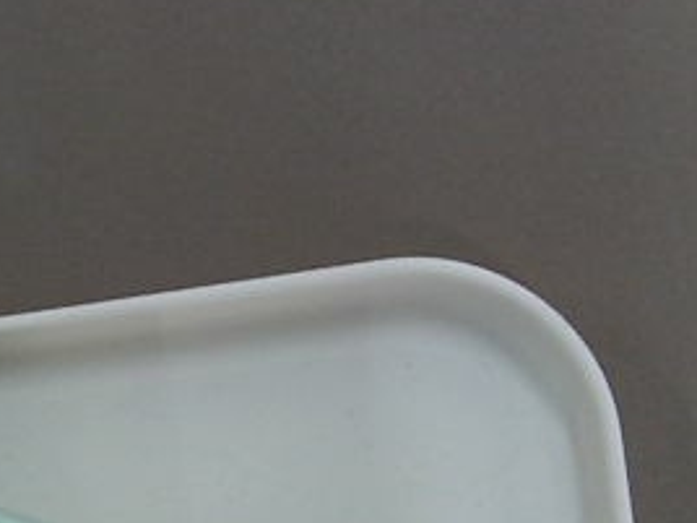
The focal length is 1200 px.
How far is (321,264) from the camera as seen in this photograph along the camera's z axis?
0.226 m

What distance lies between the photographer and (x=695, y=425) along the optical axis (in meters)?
0.225

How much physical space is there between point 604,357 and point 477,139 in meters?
0.046

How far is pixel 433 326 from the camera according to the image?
0.224 m

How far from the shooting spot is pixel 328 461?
22.3 centimetres

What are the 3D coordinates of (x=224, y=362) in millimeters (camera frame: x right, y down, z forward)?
(-23, 19, 224)

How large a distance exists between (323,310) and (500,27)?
0.198 ft

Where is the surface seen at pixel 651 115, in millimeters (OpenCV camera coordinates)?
(53, -26, 225)

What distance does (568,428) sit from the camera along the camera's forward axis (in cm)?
22.3

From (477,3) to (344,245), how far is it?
0.050 m

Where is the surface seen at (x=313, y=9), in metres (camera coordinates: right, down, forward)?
(-0.007, -0.047, 0.226)

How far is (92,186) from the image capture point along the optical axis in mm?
226

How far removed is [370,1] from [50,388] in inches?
3.70

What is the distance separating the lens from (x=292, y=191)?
0.741 ft

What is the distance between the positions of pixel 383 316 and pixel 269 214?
2.8 centimetres

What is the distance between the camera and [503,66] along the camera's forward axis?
0.741ft

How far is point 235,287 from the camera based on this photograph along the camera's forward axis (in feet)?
0.726

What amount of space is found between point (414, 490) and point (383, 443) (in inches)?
0.40
